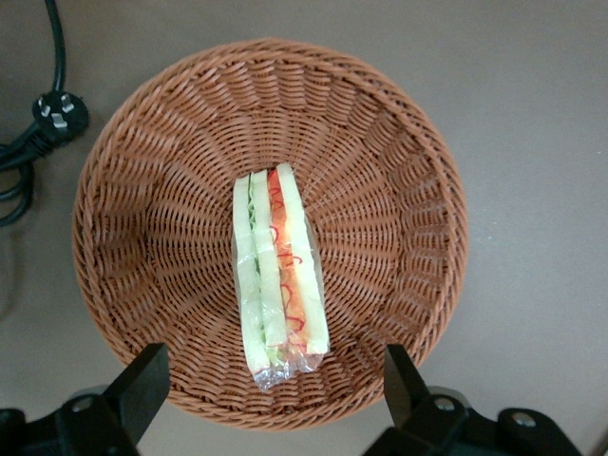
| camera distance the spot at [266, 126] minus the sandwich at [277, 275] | 68 mm |
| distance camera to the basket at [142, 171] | 290 mm |
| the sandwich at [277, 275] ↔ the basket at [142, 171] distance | 147 mm |
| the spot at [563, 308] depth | 342 mm |
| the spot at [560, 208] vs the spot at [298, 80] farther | the spot at [560, 208] |
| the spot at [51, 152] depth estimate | 312 mm |
